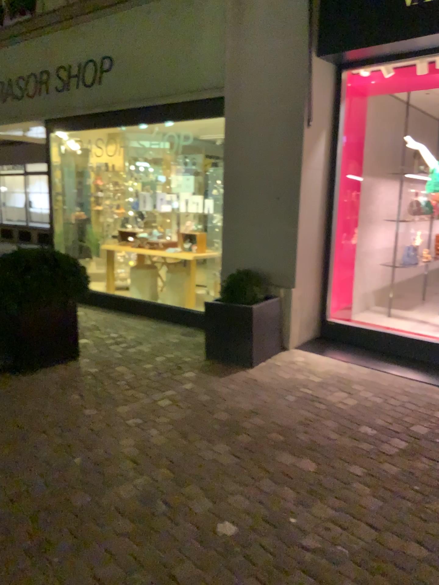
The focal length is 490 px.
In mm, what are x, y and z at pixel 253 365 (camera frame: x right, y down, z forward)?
(292, 660, 4062)

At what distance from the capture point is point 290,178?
4.32 metres

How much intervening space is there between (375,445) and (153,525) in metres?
1.34

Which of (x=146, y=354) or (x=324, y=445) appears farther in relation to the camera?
(x=146, y=354)

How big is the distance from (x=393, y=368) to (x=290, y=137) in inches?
83.8

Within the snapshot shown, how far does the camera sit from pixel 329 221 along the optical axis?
4.80 meters

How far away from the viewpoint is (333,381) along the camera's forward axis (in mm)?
3686

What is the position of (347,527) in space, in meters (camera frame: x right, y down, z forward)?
(0.55, 1.03, 2.09)

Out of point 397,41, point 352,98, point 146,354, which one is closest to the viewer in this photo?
point 397,41

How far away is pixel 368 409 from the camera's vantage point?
3.22m

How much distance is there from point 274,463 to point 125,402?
1.21 meters

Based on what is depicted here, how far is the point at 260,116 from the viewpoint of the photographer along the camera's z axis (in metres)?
4.39

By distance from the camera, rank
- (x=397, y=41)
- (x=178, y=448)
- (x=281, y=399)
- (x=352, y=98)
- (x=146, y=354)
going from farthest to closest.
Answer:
(x=352, y=98) > (x=146, y=354) > (x=397, y=41) > (x=281, y=399) > (x=178, y=448)

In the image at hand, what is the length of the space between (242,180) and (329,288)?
1347mm

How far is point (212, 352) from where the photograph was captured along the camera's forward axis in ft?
13.6

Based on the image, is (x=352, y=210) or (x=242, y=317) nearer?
(x=242, y=317)

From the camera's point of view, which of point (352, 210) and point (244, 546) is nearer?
point (244, 546)

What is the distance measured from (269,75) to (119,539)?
377 centimetres

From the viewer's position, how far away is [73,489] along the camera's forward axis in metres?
2.35

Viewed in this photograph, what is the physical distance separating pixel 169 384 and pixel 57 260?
4.46ft

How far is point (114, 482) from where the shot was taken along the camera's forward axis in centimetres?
240

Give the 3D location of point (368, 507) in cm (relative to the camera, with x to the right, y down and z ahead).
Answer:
(68, 100, 222)

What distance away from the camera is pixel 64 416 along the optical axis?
10.3 ft
